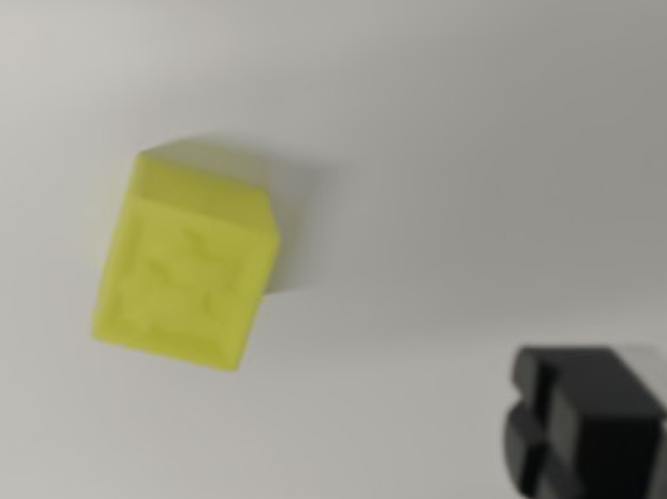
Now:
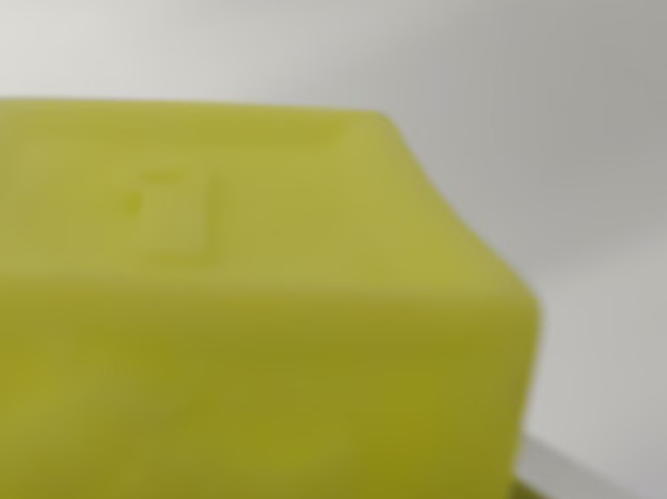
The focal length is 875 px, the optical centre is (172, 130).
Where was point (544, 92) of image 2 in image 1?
[501, 376]
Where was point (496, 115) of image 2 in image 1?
[452, 386]
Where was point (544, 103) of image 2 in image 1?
[499, 385]
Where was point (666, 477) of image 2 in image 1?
out of view
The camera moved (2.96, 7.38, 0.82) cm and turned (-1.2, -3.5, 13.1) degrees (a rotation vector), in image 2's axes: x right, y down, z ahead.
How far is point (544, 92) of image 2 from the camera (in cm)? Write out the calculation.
Match in image 1: (501, 376)
Lens distortion: small
With the camera's turn undone = (501, 376) rotated by (1.2, 3.5, -13.1) degrees = (608, 274)
Shift in y = 274 − 92 = 182 px
Pixels from centre = 274 − 130 = 144 px
Depth = (focal length × move down − pixels from centre × move ahead) ÷ shift = (875 × 7.38 − 144 × 0.82) ÷ 182 = (6457.5 − 118.08) ÷ 182 = 6339.42 ÷ 182 = 34.8 cm
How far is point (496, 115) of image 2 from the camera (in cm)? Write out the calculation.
Match in image 1: (452, 386)
Lens distortion: small
With the camera's turn undone = (452, 386) rotated by (1.2, 3.5, -13.1) degrees = (560, 295)
Shift in y = 295 − 115 = 180 px
Pixels from centre = 295 − 130 = 165 px
Depth = (focal length × move down − pixels from centre × move ahead) ÷ shift = (875 × 7.38 − 165 × 0.82) ÷ 180 = (6457.5 − 135.3) ÷ 180 = 6322.2 ÷ 180 = 35.1 cm
